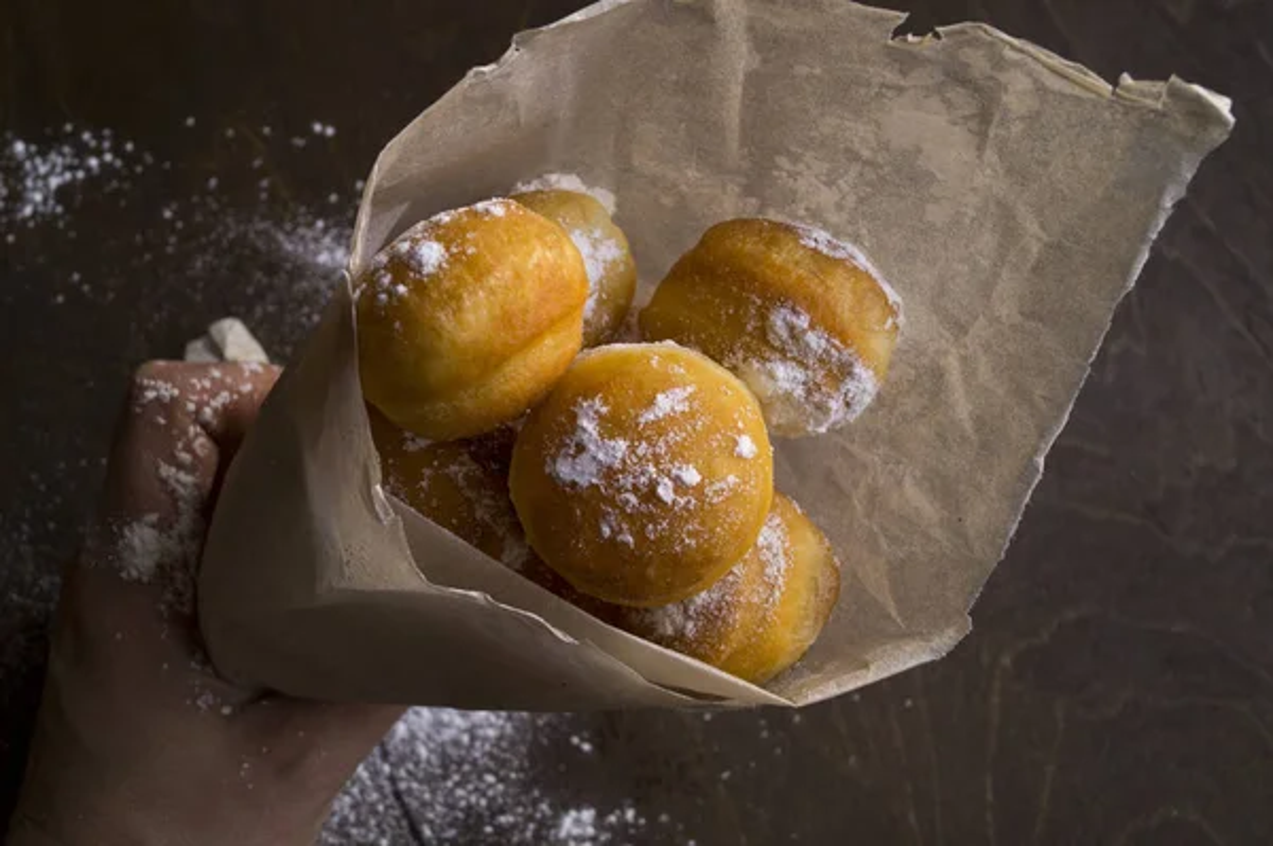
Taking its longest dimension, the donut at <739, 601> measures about 62 millimeters.
